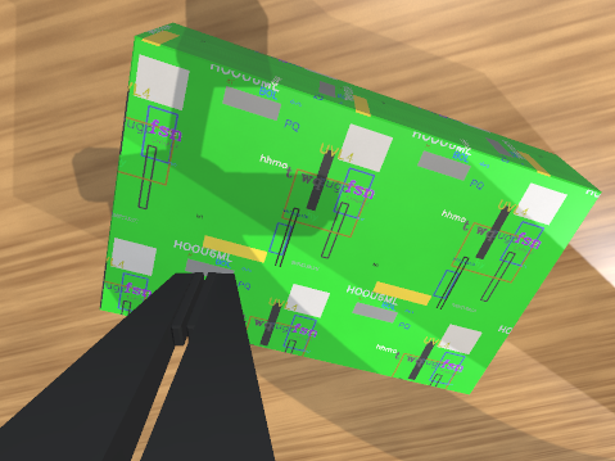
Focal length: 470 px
Going straight from the spot at (388, 91) to the box at pixel (331, 211) covers 7.8 centimeters.
The photo places the spot at (148, 12) at a depth of 24.1 centimeters.
In this image, the depth of the box at pixel (331, 211) is roughly 23.1 centimeters.
Relative to the camera, the spot at (388, 91) sits at a depth of 25.4 centimeters.
